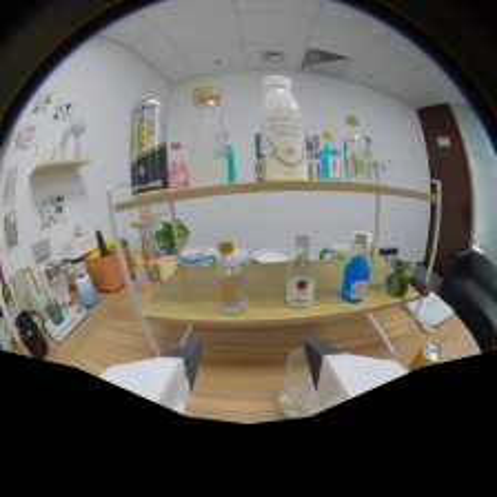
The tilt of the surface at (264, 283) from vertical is 88 degrees.
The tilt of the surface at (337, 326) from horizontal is 0 degrees.
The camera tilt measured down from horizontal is 19 degrees.
